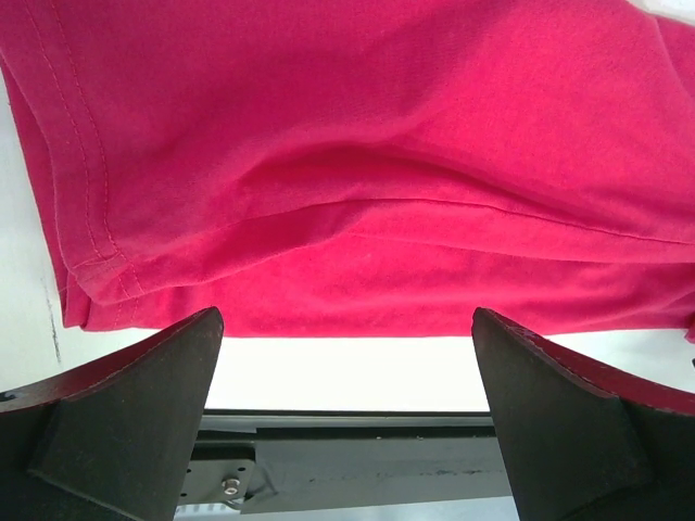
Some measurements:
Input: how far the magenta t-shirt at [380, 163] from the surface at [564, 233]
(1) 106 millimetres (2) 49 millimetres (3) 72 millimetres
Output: 1
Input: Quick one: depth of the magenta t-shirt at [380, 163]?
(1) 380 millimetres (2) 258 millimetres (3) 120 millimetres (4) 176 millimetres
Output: 4
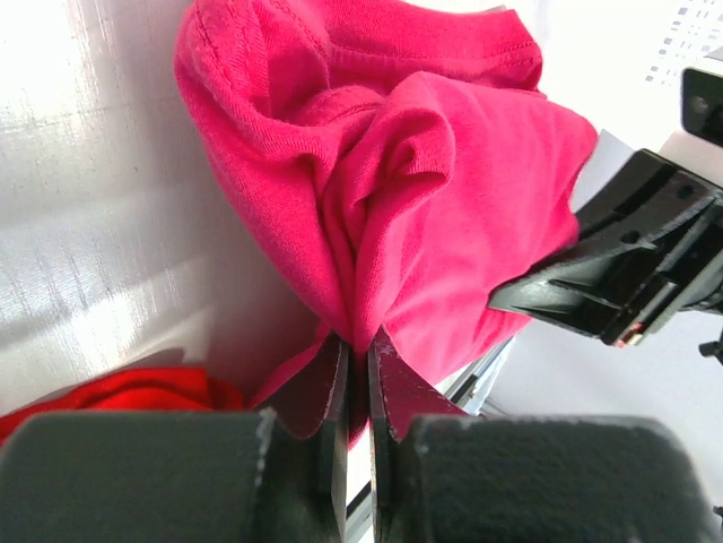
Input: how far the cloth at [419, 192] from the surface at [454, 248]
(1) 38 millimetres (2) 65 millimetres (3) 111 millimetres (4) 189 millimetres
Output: 2
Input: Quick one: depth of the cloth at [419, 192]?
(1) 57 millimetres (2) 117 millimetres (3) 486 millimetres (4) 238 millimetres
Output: 2
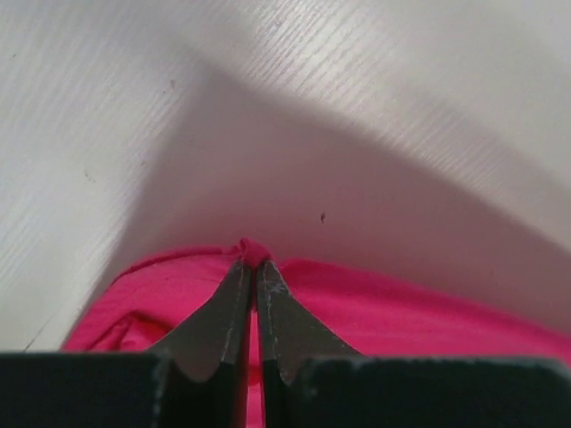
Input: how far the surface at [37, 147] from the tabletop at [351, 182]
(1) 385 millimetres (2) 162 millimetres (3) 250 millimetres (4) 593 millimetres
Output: 2
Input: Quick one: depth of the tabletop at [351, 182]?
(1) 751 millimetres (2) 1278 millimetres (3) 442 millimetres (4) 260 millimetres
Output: 4
